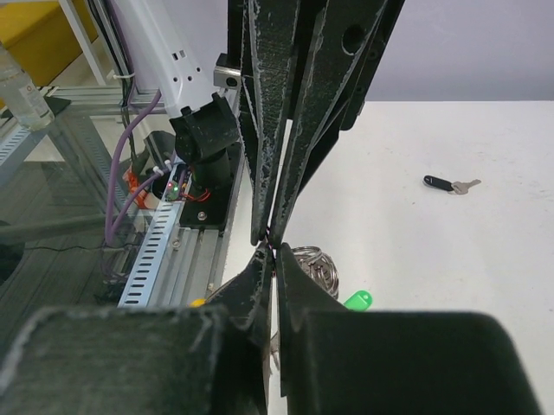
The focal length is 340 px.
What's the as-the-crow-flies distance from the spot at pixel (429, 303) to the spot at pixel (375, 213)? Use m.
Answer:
0.15
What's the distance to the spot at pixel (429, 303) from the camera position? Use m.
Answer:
0.40
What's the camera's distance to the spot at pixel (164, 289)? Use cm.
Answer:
43
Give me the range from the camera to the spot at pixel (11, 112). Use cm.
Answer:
67
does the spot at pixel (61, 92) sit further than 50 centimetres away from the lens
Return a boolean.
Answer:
True
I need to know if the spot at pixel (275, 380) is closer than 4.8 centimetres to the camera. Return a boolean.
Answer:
False
